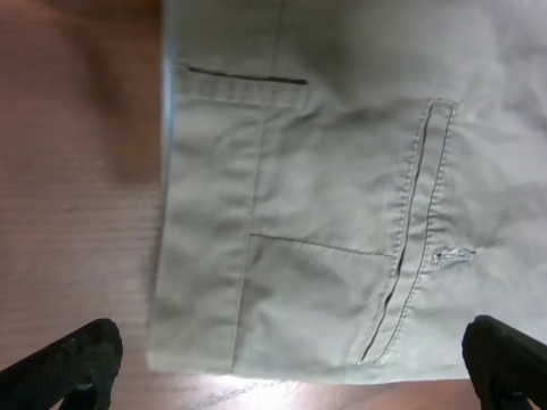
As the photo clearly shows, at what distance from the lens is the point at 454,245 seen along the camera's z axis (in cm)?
18.0

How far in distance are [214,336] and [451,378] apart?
0.147m

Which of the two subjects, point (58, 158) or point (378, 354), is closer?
point (58, 158)

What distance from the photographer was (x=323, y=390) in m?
0.215

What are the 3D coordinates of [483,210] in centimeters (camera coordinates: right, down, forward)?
(10.5, 0.3, 17.8)

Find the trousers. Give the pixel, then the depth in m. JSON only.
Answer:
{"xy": [313, 171], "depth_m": 0.164}

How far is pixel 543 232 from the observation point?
0.189 meters

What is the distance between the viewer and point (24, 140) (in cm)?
15.3

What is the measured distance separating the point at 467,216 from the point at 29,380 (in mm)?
180

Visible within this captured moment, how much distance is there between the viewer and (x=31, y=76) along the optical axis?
147 millimetres

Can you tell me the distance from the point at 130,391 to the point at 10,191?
0.113 meters

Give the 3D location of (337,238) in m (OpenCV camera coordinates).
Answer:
(0.030, 0.016, 0.172)

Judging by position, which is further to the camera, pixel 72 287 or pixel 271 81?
pixel 72 287

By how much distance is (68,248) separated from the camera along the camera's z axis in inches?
6.60

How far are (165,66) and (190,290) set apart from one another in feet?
0.326

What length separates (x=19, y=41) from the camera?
14.3 cm

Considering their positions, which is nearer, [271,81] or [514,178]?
[271,81]

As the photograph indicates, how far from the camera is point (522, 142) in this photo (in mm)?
175
